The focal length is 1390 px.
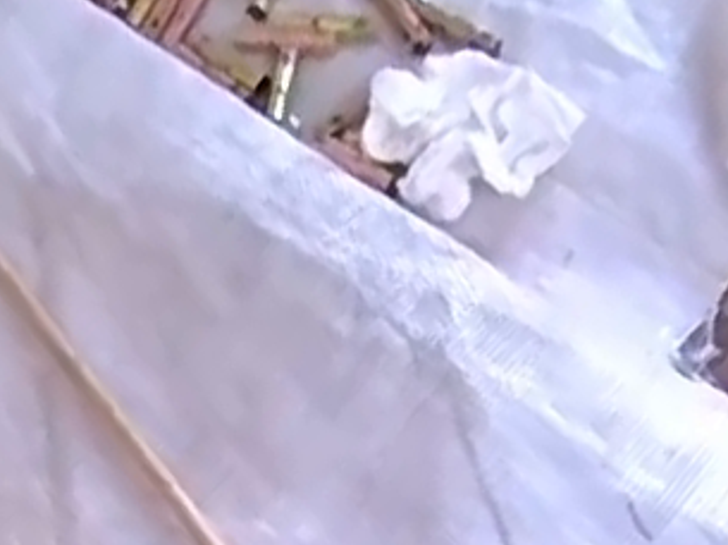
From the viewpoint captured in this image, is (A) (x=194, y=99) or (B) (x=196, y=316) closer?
(B) (x=196, y=316)

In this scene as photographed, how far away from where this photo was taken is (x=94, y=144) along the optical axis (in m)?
0.453

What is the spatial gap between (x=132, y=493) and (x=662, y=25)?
27.2 cm

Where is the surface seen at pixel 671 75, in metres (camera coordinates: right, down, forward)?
(0.110, -0.070, 0.508)

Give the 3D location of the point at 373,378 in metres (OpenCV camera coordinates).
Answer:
(0.003, 0.030, 0.387)

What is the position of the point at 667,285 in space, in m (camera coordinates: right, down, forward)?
(0.101, 0.005, 0.469)

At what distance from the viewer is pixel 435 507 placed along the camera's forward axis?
36.3cm

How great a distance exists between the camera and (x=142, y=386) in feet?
1.309

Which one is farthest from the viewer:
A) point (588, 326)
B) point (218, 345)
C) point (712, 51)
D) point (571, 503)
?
point (712, 51)

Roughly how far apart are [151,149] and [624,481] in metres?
0.188

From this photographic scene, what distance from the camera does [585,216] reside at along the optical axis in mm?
487

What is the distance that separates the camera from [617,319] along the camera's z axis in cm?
45.8

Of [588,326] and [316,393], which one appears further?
[588,326]

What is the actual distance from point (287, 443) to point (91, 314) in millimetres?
76

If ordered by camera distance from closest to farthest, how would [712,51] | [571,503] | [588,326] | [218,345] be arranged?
[571,503], [218,345], [588,326], [712,51]

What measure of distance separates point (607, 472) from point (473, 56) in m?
0.185

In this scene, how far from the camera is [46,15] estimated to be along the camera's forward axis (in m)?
0.505

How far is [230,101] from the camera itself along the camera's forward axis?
47.3 centimetres

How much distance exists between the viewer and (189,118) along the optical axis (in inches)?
18.24

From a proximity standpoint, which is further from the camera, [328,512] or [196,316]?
[196,316]

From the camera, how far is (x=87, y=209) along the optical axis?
17.16 inches

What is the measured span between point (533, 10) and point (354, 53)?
0.228 feet

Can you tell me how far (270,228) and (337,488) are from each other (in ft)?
0.290
